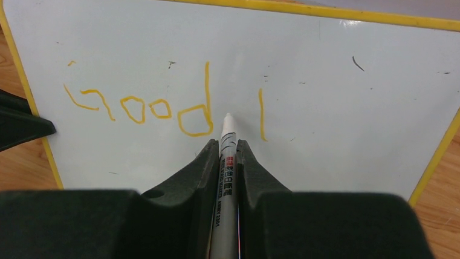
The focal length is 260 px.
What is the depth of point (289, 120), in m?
0.204
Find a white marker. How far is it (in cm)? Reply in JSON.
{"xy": [219, 241], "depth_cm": 8.5}
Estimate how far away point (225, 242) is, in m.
0.084
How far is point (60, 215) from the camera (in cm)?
3.2
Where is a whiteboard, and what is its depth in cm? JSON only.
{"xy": [358, 83], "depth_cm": 18.4}
